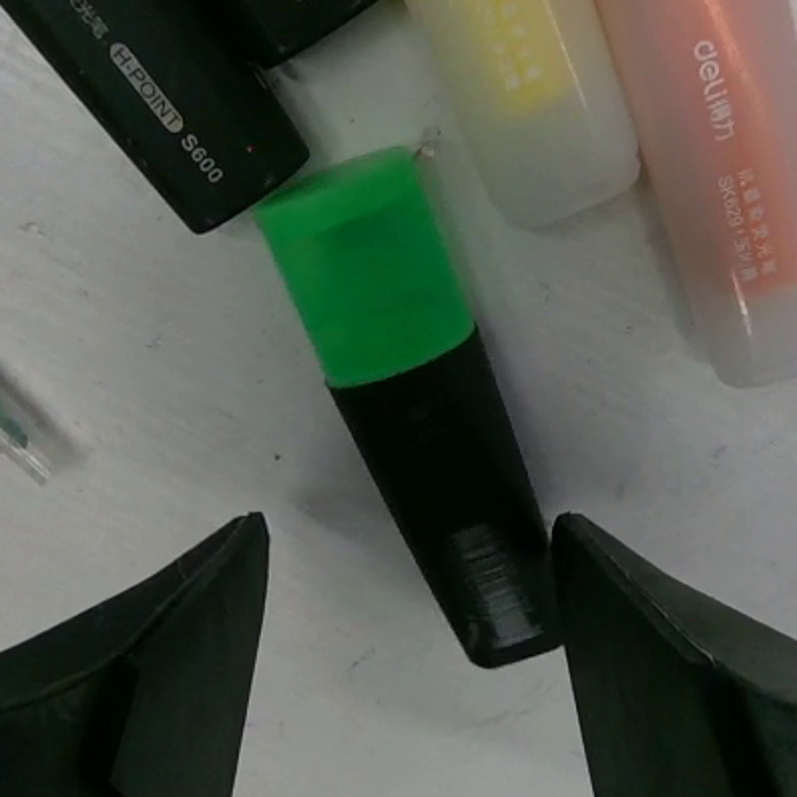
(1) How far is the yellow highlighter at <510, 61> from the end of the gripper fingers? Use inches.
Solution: About 3.0 inches
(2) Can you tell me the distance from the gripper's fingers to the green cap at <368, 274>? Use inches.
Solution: About 1.8 inches
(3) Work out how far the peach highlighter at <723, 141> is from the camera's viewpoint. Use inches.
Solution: About 4.3 inches
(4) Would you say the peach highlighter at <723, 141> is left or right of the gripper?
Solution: Right
